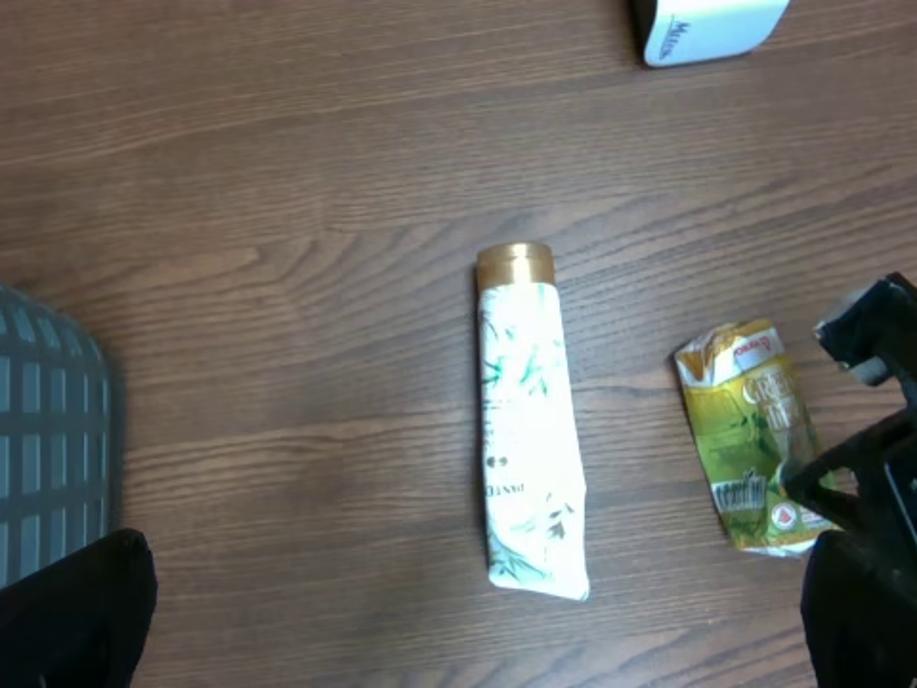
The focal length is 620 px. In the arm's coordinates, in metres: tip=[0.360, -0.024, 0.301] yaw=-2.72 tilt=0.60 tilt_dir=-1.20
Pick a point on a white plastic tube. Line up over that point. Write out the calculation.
White plastic tube: at (530, 440)
Spot straight below the gripper: (449, 468)
Error right in the picture: about 0.045 m
Error up in the picture: about 0.018 m
Picture right, in the arm's axes = (cos(yaw), sin(yaw)) = (cos(-2.72), sin(-2.72)) = (-0.912, -0.409)
Picture up, in the arm's axes = (-sin(yaw), cos(yaw)) = (0.409, -0.912)
Move = error right * picture right + error up * picture up = 0.045 * (-0.912, -0.409) + 0.018 * (0.409, -0.912) = (-0.034, -0.035) m
Target = tip + move = (0.360, -0.024) + (-0.034, -0.035) = (0.326, -0.059) m
Distance to move = sqrt((-0.034)^2 + (-0.035)^2) = 0.049 m
Lined up before moving (within 0.02 m)? 0.049 >= 0.02, so no
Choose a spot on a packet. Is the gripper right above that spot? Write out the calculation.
Packet: at (751, 423)
Spot straight below the gripper: (449, 468)
Error right in the picture: about 0.177 m
Error up in the picture: about 0.028 m
Picture right, in the arm's axes = (cos(yaw), sin(yaw)) = (cos(-2.72), sin(-2.72)) = (-0.912, -0.409)
Picture up, in the arm's axes = (-sin(yaw), cos(yaw)) = (0.409, -0.912)
Move = error right * picture right + error up * picture up = 0.177 * (-0.912, -0.409) + 0.028 * (0.409, -0.912) = (-0.150, -0.098) m
Target = tip + move = (0.360, -0.024) + (-0.150, -0.098) = (0.210, -0.122) m
Distance to move = sqrt((-0.150)^2 + (-0.098)^2) = 0.179 m
Lined up (within 0.02 m)? 0.179 >= 0.02, so no
